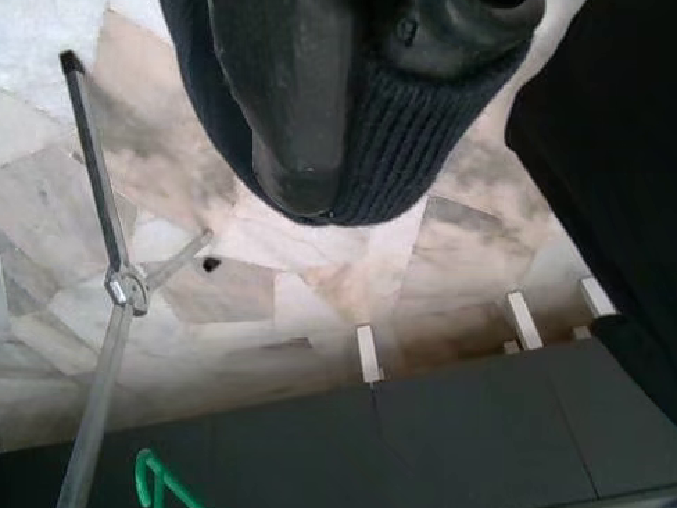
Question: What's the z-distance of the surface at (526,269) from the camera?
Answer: about 1.349 m

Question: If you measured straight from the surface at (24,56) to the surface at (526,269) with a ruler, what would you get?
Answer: about 1.119 m

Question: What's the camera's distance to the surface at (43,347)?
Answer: about 1.351 m

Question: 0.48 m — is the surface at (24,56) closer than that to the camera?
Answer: no

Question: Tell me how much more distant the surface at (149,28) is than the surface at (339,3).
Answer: about 0.732 m

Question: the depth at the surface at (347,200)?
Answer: about 0.083 m

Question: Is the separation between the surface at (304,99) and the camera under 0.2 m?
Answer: yes

